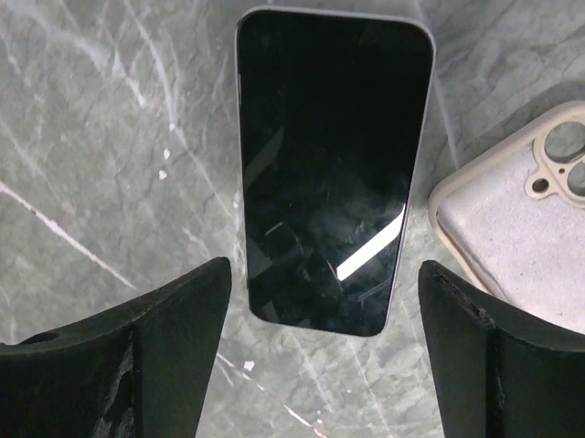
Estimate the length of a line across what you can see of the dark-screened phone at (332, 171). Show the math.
Real size ≈ 7.0 cm
Opposite edges: (241, 160), (412, 181)
Apparent size = sqrt((412 - 241)^2 + (181 - 160)^2) = 172 px
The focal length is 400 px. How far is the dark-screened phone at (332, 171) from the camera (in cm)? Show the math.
Distance from the camera = focal length * real size / apparent size = 400 * 7.0 / 172 = 16.3 cm
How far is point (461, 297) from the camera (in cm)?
10.1
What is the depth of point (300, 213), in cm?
17.3
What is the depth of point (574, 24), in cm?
13.4
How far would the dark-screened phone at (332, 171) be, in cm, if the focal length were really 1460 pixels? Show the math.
Distance from the camera = focal length * real size / apparent size = 1460 * 7.0 / 172 = 59.4 cm
